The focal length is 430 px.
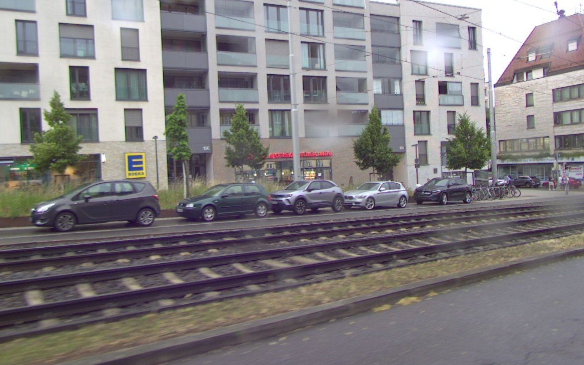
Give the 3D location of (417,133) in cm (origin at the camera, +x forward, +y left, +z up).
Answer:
(4356, -1224, 466)

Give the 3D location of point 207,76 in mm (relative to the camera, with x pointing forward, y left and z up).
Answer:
(33176, 6708, 8089)

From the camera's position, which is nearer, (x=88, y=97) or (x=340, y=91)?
(x=88, y=97)

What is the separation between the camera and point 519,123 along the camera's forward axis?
67.5 meters

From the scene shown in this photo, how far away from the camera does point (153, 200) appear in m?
14.9

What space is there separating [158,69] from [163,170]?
732cm

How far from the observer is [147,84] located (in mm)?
30799

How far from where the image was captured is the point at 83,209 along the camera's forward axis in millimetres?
13339

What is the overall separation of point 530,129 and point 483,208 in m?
54.2

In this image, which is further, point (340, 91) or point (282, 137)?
point (340, 91)

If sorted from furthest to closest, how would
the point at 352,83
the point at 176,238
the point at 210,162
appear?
1. the point at 352,83
2. the point at 210,162
3. the point at 176,238

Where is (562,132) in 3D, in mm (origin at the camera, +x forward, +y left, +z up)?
(66788, -39230, 7065)

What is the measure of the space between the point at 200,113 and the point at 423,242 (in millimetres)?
27737

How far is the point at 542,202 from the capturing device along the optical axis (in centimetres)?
2313

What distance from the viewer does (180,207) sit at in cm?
1623

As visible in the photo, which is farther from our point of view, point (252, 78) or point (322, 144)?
point (322, 144)

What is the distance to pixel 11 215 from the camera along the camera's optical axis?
14171 mm

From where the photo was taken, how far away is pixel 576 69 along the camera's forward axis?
198 feet

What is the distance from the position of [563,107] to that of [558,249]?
210 feet

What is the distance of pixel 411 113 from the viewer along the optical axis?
143ft

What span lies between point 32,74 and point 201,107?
1362 cm

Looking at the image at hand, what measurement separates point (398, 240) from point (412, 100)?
35.3 m

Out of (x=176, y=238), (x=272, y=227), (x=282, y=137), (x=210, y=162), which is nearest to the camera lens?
(x=176, y=238)
